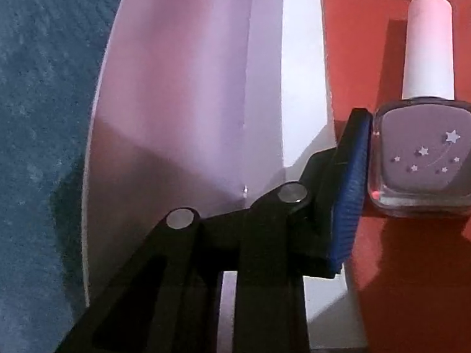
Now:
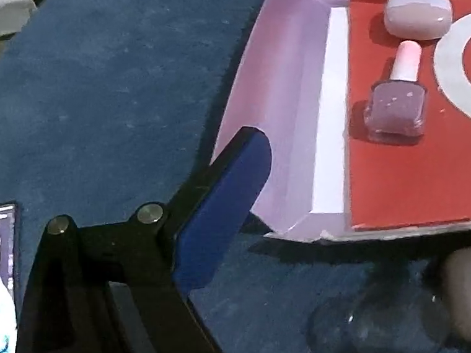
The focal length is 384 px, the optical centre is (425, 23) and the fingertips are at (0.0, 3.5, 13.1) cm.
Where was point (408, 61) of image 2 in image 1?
[434, 45]
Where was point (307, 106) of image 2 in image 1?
[258, 125]
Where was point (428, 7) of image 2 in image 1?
out of view
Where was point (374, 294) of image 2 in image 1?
out of view
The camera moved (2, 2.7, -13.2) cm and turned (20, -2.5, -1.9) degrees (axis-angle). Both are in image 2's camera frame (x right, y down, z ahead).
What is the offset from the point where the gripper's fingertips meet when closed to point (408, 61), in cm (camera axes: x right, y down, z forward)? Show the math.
Match in image 1: (434, 45)
Lens distortion: small
Corrected for the turn = (434, 45) rotated by (-20, 2.5, 1.9) degrees = (449, 189)
Shift in y = 189 − 61 = 128 px
Pixels from centre = 189 − 23 = 166 px
Depth = (focal length × move down − pixels from centre × move ahead) / shift = (384 × 2.7 − 166 × (-13.2)) / 128 = (1036.8 − (-2191.2)) / 128 = 3228 / 128 = 25.2 cm
Right of the camera = (x − centre x) × depth / focal length = (408 − 425) × 25.2 / 384 = -1.1 cm
Down from the camera = (y − centre y) × depth / focal length = (61 − 23) × 25.2 / 384 = 2.5 cm
Offset = (right, down, depth) − fingertips = (-1.1, 2.5, 25.2) − (0.0, 3.5, 13.1) = (-1.1, -1.0, 12.1) cm
Would closing now pinch that exact spot? no
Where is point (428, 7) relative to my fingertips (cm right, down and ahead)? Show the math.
Match in image 1: out of view, so can't triangulate
Estimated depth ≈ 28.4 cm
Right of the camera = (x − centre x) × depth / focal length = (428 − 425) × 28.4 / 384 = 0.2 cm
Down from the camera = (y − centre y) × depth / focal length = (7 − 23) × 28.4 / 384 = -1.2 cm
Offset = (right, down, depth) − fingertips = (0.2, -1.2, 28.4) − (0.0, 3.5, 13.1) = (0.2, -4.7, 15.3) cm
Would closing now pinch that exact spot? no
